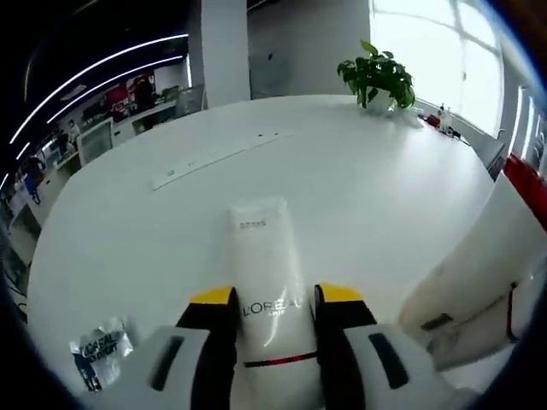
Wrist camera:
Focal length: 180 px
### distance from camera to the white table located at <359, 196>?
20cm

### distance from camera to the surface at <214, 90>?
205cm

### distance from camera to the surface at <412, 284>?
11cm

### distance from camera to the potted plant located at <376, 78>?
51cm

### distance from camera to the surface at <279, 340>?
8cm

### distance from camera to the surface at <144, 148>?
39cm

